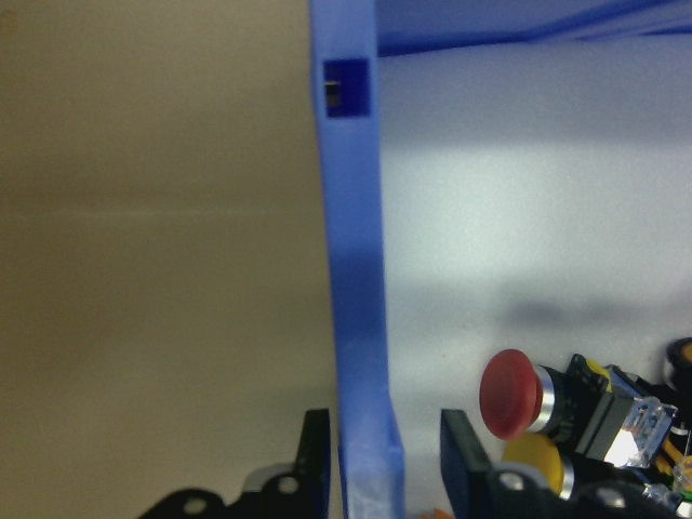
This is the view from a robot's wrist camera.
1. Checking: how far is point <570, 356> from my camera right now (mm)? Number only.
262
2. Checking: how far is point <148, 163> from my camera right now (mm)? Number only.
223
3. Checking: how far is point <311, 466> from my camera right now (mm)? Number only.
122
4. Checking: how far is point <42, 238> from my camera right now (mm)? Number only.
229
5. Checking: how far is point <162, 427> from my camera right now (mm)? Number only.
264
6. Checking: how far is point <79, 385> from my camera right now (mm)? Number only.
252
